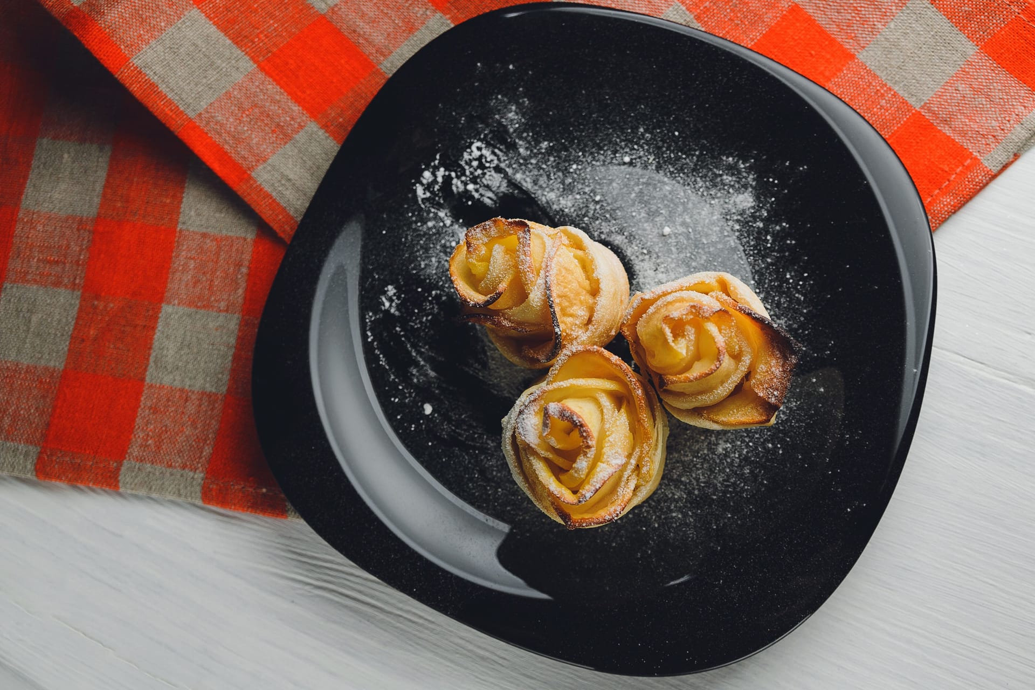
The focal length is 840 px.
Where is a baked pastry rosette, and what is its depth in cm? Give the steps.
Pixel: (586, 440)
Edges: (573, 526), (600, 349)
Span in pixels = sqrt((600 - 573)^2 + (526 - 349)^2) = 179 px
Physical span: about 6.8 cm
Depth = focal length * physical span / span in pixels = 840 * 6.8 / 179 = 31.9 cm
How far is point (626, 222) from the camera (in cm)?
39.7
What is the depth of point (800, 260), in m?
0.383
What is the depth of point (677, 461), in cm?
38.1
